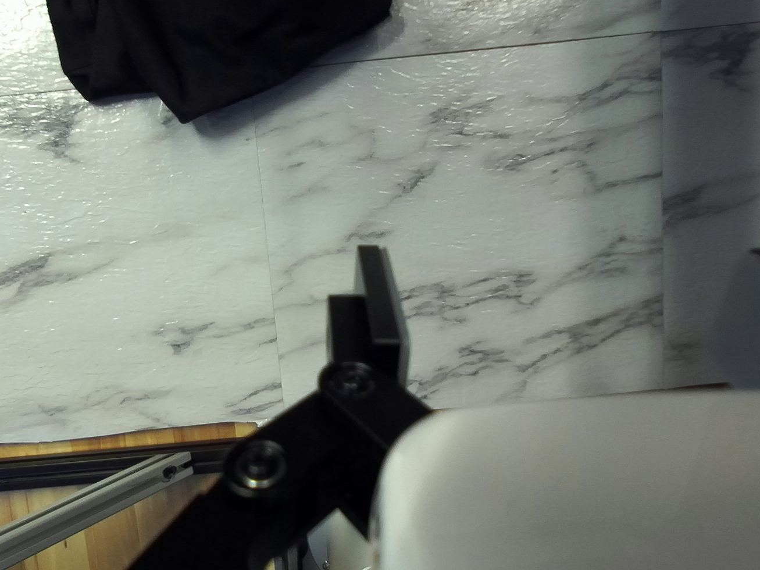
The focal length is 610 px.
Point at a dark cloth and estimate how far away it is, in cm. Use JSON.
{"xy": [194, 21], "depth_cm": 43.6}
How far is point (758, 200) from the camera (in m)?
0.472
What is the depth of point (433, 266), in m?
0.478
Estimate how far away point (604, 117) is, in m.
0.461
